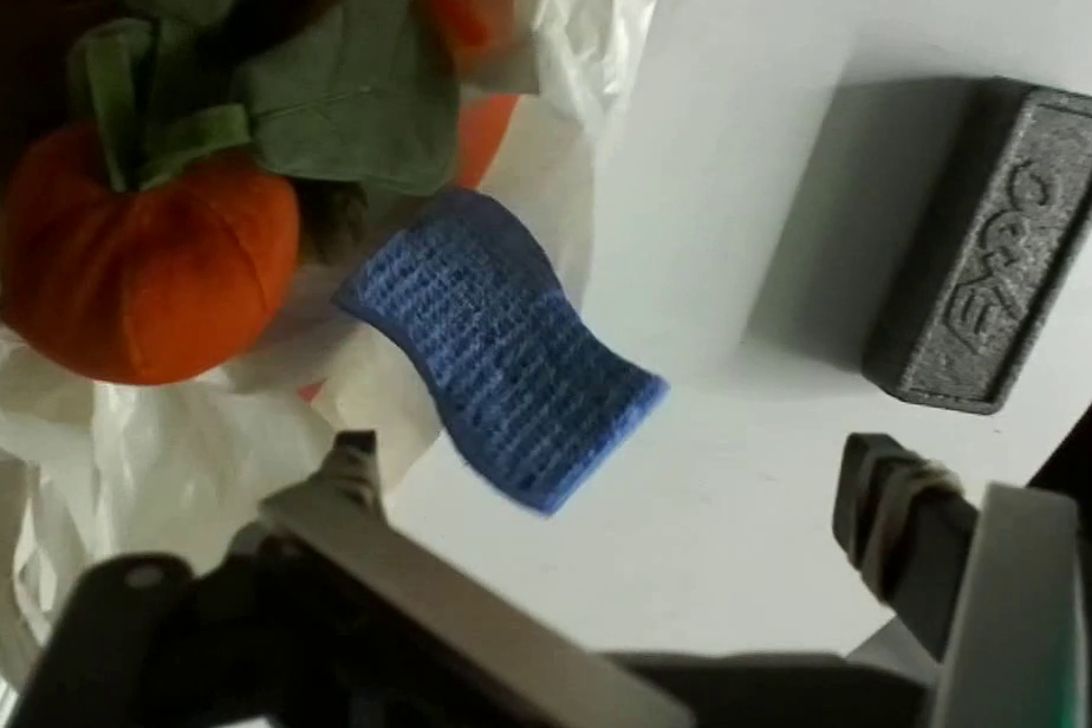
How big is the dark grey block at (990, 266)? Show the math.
True span: about 12.5 cm
Edge pixels: (931, 405), (1064, 92)
Span in the image = sqrt((1064 - 931)^2 + (405 - 92)^2) = 340 px
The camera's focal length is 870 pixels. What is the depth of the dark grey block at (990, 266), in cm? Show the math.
Depth = focal length * true span / span in the image = 870 * 12.5 / 340 = 32.0 cm
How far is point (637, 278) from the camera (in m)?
0.35
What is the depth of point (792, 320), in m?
0.37
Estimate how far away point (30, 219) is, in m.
0.22
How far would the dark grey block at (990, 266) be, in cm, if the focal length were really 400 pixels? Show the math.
Depth = focal length * true span / span in the image = 400 * 12.5 / 340 = 14.7 cm
